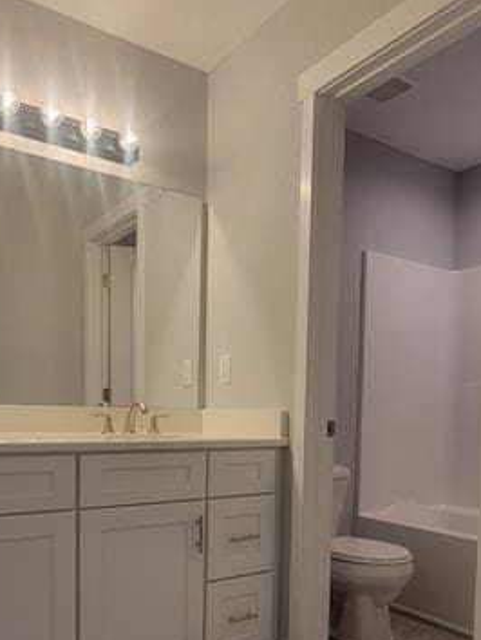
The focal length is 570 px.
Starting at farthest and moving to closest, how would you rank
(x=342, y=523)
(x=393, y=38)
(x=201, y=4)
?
(x=342, y=523)
(x=201, y=4)
(x=393, y=38)

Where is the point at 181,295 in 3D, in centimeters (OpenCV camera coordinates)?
(-26, -7, 244)

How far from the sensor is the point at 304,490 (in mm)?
1880

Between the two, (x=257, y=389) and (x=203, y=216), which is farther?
(x=203, y=216)

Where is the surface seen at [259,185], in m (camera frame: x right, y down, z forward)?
(0.06, -0.46, 2.27)

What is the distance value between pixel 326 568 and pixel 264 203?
134cm

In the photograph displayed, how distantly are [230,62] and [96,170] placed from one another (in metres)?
0.69

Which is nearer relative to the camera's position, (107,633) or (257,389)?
(107,633)

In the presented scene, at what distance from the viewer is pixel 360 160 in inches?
122

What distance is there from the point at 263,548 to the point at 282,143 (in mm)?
1423

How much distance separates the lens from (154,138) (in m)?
2.43

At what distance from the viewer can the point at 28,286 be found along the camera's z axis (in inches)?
81.0

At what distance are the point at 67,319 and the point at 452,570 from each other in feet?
6.45

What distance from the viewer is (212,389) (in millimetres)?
2346

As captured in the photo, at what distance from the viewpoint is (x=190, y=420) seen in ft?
7.65

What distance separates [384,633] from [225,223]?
179 centimetres

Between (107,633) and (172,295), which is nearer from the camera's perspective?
(107,633)

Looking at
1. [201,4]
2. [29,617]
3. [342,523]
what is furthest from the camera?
[342,523]

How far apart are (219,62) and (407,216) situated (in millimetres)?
1321

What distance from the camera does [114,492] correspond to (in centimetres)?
159

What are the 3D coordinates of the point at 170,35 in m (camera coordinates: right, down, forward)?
(-0.27, -1.00, 2.37)

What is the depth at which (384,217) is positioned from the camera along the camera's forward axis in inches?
125

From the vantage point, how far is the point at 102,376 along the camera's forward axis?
84.9 inches
